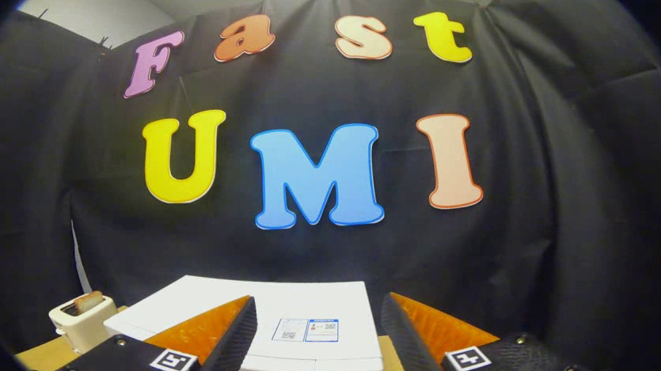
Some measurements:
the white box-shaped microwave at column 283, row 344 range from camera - 25.5 cm
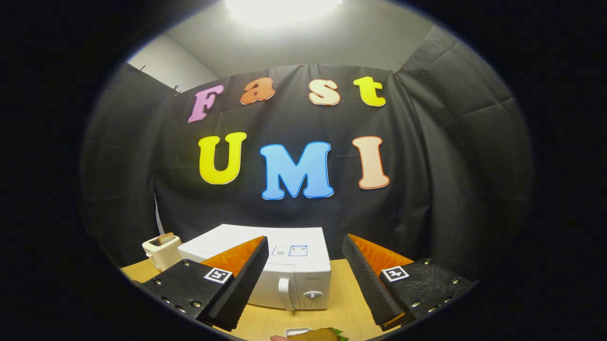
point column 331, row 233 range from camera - 69.0 cm
